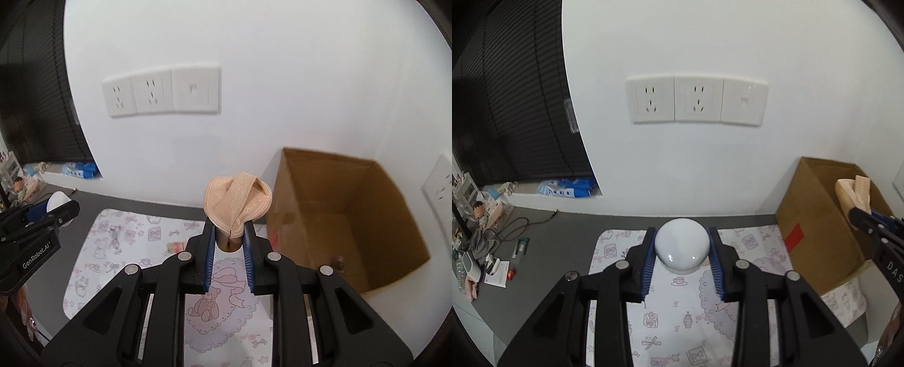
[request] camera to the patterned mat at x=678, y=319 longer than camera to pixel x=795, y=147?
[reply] no
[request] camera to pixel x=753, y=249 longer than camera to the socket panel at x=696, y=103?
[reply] yes
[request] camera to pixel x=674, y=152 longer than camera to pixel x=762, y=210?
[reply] no
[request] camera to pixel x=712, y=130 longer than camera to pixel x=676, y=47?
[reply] yes
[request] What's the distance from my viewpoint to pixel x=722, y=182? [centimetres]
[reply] 40.9 centimetres
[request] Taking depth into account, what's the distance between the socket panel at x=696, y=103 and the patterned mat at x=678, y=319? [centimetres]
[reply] 42.7 centimetres
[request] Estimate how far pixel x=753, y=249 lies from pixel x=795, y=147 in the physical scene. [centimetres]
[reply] 27.7 centimetres
